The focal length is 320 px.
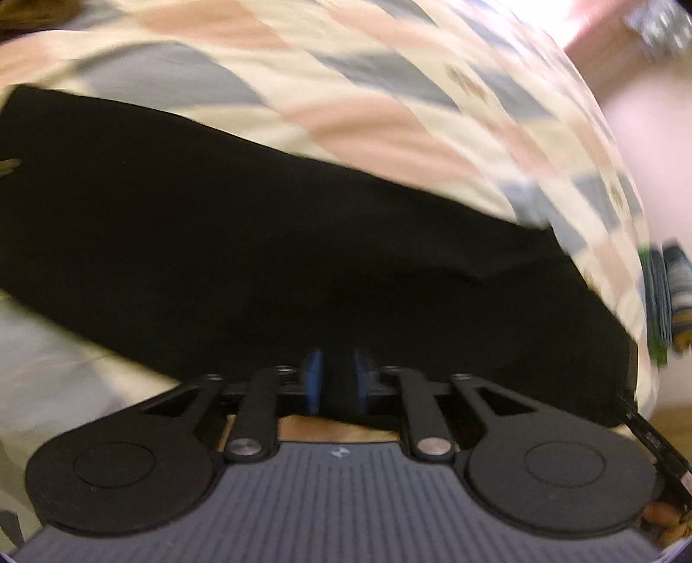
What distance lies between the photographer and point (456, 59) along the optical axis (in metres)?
0.400

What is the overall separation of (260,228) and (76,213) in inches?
5.28

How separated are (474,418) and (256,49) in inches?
14.20

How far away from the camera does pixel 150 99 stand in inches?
7.90

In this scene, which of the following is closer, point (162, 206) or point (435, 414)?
point (435, 414)

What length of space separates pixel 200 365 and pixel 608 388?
0.478m

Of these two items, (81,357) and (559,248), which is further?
(559,248)

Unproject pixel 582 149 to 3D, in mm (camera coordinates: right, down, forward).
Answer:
(474, -255, 470)

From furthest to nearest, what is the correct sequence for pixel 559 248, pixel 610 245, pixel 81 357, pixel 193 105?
pixel 610 245 > pixel 559 248 > pixel 193 105 > pixel 81 357

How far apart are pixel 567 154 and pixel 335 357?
55.5cm

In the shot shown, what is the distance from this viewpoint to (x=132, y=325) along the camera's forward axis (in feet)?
0.551

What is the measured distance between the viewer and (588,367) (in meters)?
0.298

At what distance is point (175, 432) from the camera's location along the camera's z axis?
0.061 meters

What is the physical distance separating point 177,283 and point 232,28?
0.294 meters

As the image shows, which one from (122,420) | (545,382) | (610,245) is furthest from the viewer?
(610,245)

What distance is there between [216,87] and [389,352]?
26.0 cm

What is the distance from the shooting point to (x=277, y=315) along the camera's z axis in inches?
7.86

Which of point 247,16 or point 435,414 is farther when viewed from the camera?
point 247,16

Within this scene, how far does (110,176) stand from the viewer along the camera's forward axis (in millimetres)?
172

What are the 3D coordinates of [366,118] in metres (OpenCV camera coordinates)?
(0.023, -0.152, 0.282)

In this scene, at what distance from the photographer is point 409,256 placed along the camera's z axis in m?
0.242

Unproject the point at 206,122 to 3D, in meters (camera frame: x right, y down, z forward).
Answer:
(-0.107, -0.122, 0.216)

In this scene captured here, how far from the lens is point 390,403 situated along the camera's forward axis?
3.67 inches
